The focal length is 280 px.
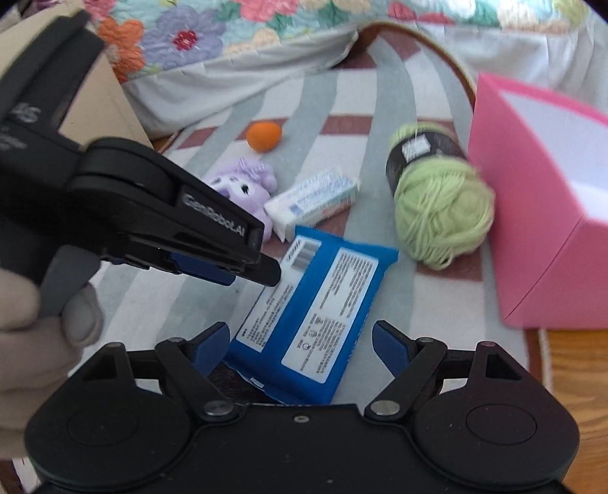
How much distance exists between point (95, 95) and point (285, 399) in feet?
1.708

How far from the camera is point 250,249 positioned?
12.3cm

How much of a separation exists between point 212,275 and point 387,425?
16.4cm

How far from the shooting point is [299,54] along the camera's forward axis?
1.358 feet

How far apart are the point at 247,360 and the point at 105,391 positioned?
0.122 meters

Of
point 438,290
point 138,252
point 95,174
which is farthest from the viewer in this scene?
point 438,290

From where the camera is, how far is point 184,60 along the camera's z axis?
0.400 m

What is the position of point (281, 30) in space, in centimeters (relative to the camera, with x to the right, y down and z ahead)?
(-3.4, -41.5, 37.9)

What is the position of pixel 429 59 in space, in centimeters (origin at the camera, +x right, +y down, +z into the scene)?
(19.7, -31.1, 31.8)

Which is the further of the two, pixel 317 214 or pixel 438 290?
pixel 317 214

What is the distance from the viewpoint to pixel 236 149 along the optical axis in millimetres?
379

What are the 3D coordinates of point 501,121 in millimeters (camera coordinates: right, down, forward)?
(151, -107, 154)

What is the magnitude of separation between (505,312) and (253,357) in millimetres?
174

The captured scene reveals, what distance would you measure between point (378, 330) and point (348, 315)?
5.8 cm

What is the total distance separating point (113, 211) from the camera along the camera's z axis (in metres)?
0.080

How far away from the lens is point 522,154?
129mm

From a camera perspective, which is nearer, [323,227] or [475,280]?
[475,280]

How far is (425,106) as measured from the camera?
1.153 feet

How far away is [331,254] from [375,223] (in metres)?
0.067

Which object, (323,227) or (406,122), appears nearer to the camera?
(323,227)

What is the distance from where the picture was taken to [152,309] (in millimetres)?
235

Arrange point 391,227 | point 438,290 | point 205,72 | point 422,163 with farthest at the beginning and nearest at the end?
point 205,72 > point 391,227 > point 438,290 > point 422,163

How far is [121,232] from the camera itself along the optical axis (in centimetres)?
10.3
